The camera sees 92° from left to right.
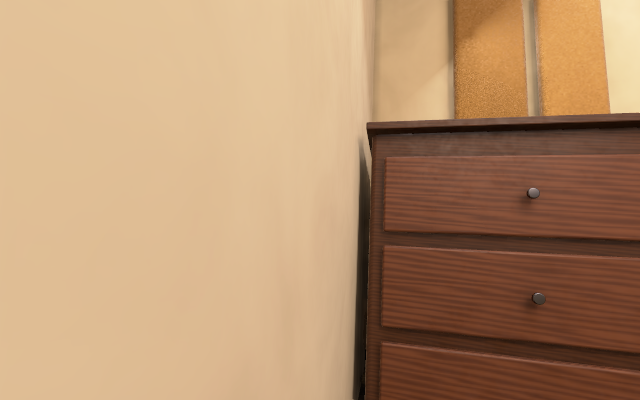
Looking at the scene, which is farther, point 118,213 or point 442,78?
point 442,78

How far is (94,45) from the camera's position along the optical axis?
127 millimetres

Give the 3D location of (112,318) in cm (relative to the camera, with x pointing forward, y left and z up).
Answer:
(13.8, 9.2, -5.3)

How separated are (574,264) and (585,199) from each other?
0.699ft

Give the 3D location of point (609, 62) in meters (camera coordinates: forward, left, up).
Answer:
(1.811, -1.696, 0.806)

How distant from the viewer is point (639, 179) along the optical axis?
38.33 inches

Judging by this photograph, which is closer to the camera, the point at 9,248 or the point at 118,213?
the point at 9,248

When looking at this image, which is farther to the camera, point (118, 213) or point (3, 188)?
point (118, 213)

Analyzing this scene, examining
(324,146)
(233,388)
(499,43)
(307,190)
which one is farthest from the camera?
(499,43)

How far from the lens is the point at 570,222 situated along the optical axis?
0.995 metres

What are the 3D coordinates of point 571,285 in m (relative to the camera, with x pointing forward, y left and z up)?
(0.968, -0.788, -0.268)

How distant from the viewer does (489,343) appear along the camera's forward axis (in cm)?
100.8

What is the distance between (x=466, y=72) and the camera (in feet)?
6.168

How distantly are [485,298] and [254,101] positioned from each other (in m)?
1.036

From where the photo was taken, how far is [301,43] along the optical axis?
1.368ft

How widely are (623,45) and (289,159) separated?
246.5cm

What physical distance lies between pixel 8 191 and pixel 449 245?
3.732 feet

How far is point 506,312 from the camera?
994 mm

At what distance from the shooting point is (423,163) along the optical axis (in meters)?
1.123

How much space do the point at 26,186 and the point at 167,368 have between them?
12.1 centimetres

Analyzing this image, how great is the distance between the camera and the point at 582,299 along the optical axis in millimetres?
956

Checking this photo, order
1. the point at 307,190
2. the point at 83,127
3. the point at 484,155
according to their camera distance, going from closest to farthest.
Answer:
the point at 83,127
the point at 307,190
the point at 484,155

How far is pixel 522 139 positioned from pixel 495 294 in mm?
543
